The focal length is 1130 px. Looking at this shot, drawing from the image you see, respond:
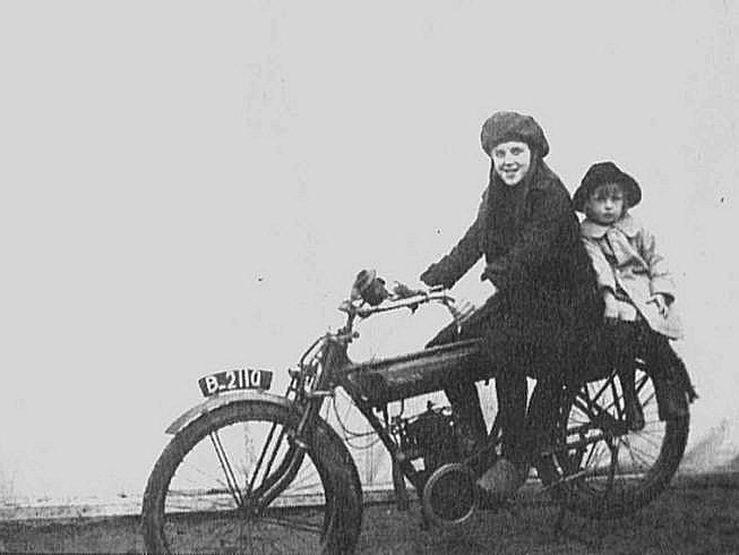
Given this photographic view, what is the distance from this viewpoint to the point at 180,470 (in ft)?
12.6

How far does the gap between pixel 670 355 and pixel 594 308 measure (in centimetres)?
35

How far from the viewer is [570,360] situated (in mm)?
3822

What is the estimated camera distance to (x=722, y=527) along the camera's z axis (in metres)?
4.02

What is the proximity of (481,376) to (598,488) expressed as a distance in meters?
0.61

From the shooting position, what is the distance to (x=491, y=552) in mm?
3868

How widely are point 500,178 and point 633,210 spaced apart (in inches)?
19.4

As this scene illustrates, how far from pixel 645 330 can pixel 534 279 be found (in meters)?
0.46

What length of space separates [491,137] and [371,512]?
4.43 ft

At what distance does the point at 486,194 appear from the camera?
381 cm

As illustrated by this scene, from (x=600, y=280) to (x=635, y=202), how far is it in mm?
308

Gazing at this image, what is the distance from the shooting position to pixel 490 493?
3.79m

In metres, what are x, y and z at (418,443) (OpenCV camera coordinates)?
(0.16, 0.55, 3.75)

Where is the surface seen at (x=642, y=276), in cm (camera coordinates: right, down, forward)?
(94, 0, 390)

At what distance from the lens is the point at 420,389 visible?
3720mm

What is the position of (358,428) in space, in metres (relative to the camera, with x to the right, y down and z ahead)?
(-0.04, 0.51, 3.82)

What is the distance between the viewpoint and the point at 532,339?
12.4ft

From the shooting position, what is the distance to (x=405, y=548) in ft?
12.6
